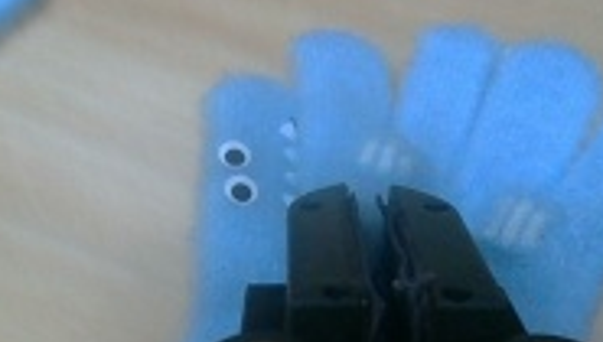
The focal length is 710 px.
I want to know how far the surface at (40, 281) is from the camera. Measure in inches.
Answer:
6.2
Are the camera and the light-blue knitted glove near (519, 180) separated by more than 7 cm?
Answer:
yes
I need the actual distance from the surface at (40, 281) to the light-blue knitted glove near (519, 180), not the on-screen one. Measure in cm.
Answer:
10.8
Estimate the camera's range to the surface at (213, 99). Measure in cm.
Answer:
17.8
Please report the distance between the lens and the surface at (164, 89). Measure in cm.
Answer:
18.6
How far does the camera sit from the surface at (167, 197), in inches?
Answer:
6.6
